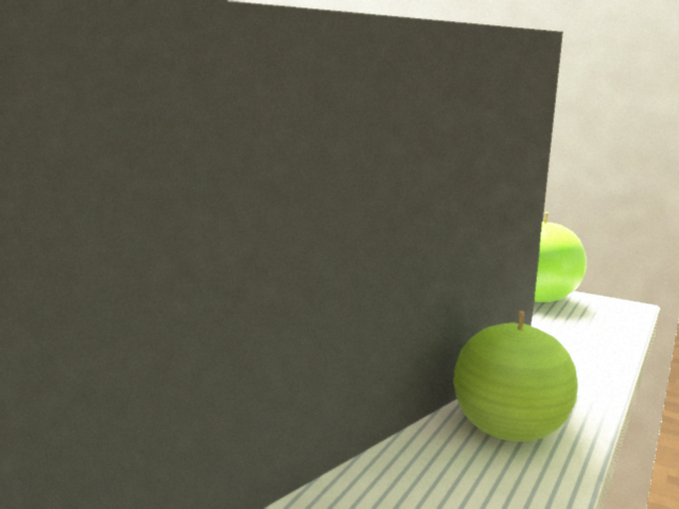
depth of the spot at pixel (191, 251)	10 inches
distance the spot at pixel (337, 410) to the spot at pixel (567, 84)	28 inches
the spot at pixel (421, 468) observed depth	14 inches
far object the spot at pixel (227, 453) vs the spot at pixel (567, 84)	the spot at pixel (567, 84)
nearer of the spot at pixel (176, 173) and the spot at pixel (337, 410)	the spot at pixel (176, 173)
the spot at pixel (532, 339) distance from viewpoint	14 inches
